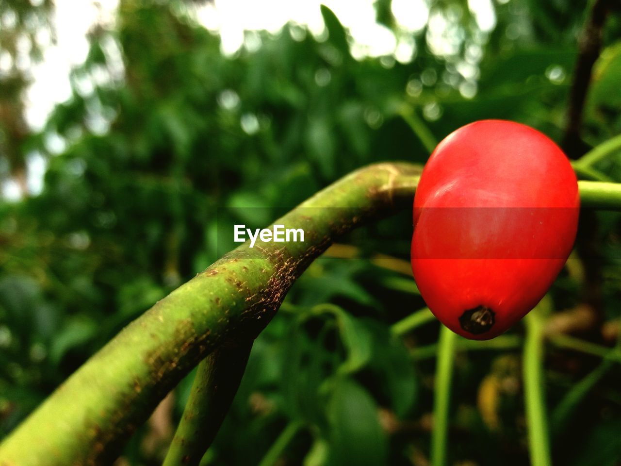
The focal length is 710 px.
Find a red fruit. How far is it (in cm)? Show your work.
Position in the image: (492, 226)
Opposite edges: (465, 336), (516, 124)
Size in pixels = √((516 − 465)² + (336 − 124)²) = 218 px
Physical size ≈ 1.7 cm
Depth = focal length × physical size / size in pixels = 710 × 1.7 / 218 = 5.5 cm
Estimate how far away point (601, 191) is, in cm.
5.5
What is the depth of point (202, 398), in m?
0.052
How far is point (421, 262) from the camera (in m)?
0.057
